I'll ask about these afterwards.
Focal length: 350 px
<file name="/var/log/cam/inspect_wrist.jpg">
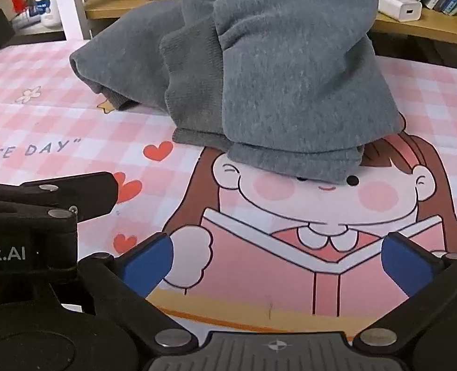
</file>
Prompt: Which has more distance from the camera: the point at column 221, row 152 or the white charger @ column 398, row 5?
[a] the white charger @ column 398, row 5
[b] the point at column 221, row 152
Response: a

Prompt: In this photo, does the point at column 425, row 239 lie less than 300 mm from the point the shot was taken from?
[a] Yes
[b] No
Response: a

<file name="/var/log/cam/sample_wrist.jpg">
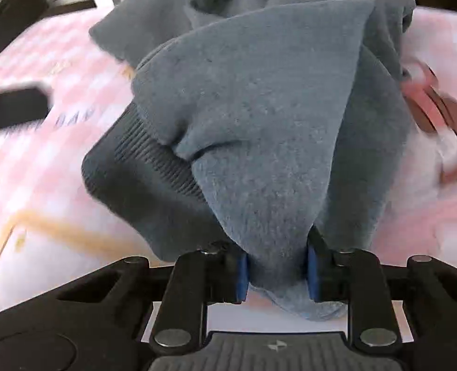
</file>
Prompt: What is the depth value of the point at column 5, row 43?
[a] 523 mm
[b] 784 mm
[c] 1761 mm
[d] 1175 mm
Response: a

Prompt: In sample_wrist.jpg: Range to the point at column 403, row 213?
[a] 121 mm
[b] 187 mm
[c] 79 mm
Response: b

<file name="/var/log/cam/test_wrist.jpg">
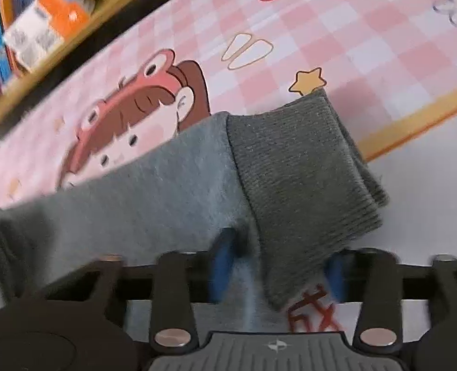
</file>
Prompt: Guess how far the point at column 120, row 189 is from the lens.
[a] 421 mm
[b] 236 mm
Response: b

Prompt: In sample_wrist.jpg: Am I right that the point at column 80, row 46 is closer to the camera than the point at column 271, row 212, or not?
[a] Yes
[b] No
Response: b

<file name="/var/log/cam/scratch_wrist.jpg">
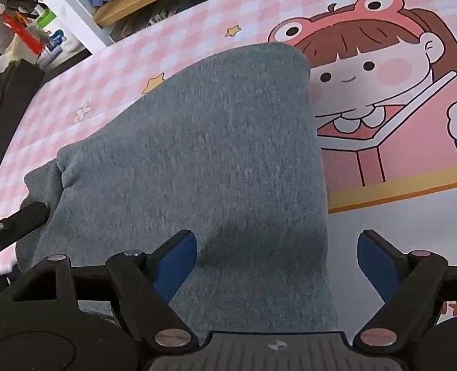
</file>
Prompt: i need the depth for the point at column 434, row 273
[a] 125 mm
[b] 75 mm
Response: b

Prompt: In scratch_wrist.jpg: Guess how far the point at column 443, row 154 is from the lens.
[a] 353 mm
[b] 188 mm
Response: b

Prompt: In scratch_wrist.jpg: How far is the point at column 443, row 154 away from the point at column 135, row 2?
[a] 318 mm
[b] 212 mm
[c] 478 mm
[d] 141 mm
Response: c

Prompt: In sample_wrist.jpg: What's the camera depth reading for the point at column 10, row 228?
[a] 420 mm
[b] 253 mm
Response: b

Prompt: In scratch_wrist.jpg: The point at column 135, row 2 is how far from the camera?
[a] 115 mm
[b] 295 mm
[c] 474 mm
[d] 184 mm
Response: c

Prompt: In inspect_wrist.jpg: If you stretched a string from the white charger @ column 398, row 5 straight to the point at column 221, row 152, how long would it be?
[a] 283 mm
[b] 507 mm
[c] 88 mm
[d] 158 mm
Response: a

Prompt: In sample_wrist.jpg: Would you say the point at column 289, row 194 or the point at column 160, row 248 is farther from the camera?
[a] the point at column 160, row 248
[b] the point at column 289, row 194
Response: a

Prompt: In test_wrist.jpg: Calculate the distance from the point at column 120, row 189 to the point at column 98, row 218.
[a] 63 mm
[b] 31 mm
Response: b

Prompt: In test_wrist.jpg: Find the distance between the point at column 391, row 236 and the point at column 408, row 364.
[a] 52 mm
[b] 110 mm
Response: b

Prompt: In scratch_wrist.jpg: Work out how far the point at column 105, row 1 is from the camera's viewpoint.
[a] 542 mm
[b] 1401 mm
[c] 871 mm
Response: a

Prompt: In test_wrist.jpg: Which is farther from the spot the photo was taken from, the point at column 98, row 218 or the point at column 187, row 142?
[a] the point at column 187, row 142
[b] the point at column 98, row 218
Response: b

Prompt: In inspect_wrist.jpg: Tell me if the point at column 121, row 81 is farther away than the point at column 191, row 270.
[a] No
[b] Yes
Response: b

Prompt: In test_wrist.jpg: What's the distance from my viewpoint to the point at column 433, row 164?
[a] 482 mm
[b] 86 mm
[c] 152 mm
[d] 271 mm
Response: c

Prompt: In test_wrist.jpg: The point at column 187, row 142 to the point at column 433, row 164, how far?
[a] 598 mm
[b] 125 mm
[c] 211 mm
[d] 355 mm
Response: b

